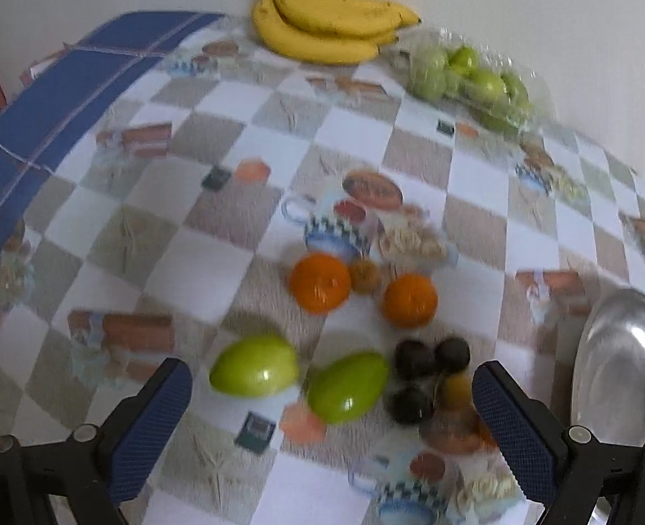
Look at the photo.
How far back from the lens is the green mango near [348, 387], in centimetres?
Answer: 18.0
How far is the point at [418, 137] from where the picture was taken, in centimetres?
Answer: 31.8
Is the point at [569, 171] less than 20 centimeters out from the lens?
Answer: No
How far does the camera sit from the point at [141, 418], in centimetres?
Answer: 7.2
